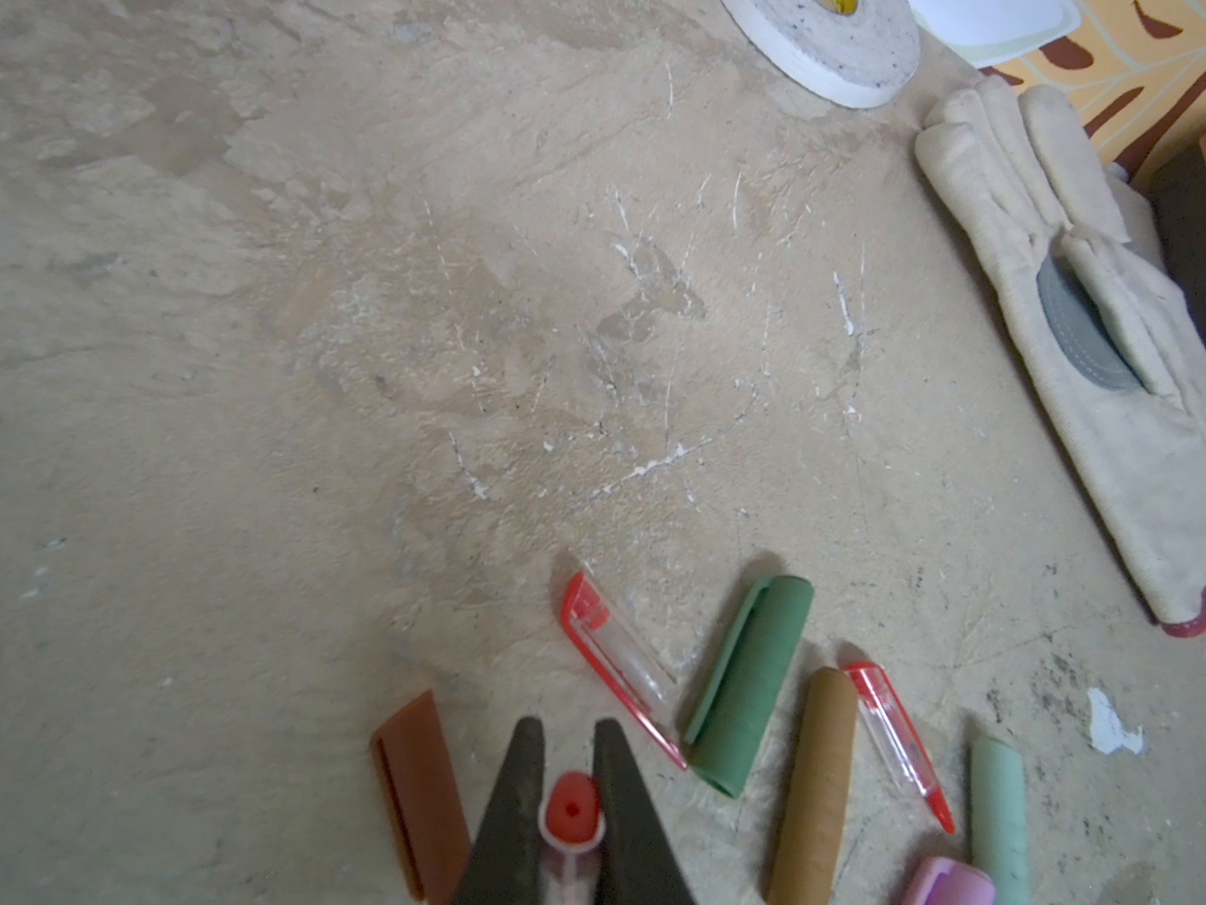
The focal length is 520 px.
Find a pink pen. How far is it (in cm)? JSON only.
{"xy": [896, 738], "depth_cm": 15.0}
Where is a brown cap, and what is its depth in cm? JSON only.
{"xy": [407, 747], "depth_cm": 10.6}
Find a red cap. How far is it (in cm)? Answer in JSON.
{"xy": [572, 815], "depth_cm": 7.3}
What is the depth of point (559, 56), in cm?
18.8
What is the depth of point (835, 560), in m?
0.167
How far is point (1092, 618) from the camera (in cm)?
20.2
